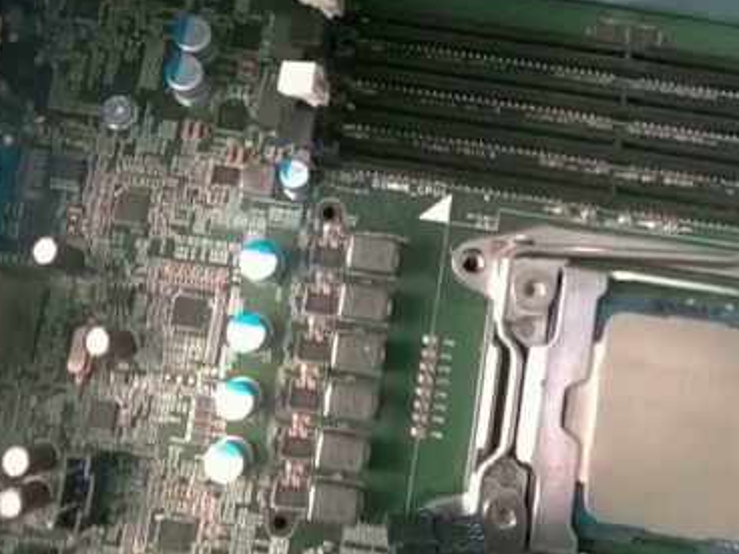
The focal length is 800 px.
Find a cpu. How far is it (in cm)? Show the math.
Position in the image: (687, 422)
Edge pixels: (659, 534), (691, 317)
Apparent span = sqrt((691 - 659)**2 + (534 - 317)**2) = 219 px
Physical span ~ 4.5 cm
Distance from the camera = focal length * physical span / apparent span = 800 * 4.5 / 219 = 16.4 cm
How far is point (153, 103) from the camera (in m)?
0.181
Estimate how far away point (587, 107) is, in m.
0.179
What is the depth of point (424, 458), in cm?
17.0
